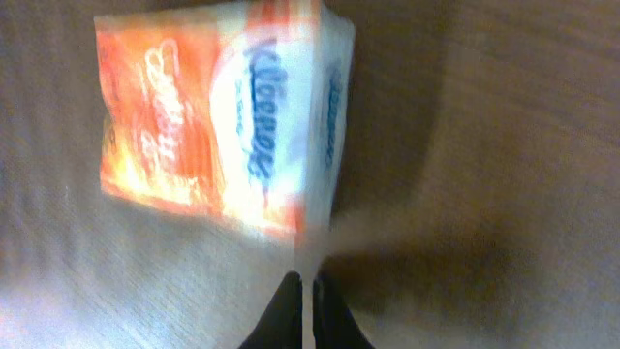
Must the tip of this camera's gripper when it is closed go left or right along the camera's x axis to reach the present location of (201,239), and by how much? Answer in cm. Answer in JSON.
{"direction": "left", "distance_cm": 4.1}

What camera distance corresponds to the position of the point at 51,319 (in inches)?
6.95

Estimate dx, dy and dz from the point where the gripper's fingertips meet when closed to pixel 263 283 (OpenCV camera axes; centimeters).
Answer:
(-1.5, 0.4, 1.5)

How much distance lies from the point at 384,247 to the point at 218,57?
67 millimetres

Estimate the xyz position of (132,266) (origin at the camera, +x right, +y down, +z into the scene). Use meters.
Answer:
(-0.079, 0.042, 0.141)

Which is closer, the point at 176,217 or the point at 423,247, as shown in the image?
the point at 423,247

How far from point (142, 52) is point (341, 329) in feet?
0.27

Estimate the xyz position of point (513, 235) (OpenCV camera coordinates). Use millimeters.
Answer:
(50, 15, 76)

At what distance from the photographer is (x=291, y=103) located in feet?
0.22

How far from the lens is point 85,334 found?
16.2 centimetres

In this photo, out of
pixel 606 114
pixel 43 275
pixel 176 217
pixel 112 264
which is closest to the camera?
pixel 606 114

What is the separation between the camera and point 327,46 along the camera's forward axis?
0.07 metres

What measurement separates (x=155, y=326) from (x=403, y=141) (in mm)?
131

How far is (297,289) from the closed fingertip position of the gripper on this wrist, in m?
0.01

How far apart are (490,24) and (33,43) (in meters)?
0.21

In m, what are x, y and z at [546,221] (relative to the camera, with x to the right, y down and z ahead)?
(0.056, 0.011, 0.073)

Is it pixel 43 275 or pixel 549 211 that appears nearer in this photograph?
pixel 549 211

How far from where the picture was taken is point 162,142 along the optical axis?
0.284 ft

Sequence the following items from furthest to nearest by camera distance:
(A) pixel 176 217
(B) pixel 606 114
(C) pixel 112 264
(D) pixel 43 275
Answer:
(D) pixel 43 275
(C) pixel 112 264
(A) pixel 176 217
(B) pixel 606 114

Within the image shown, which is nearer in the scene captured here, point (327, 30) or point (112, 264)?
point (327, 30)

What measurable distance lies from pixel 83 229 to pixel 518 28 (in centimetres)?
19.2

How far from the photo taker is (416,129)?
0.08 metres

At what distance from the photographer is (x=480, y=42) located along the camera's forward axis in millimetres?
76

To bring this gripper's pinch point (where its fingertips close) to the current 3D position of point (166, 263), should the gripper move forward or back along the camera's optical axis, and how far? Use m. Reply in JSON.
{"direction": "forward", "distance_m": 0.036}

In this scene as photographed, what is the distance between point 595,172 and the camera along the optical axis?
0.224ft

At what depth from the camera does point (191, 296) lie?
0.413 feet
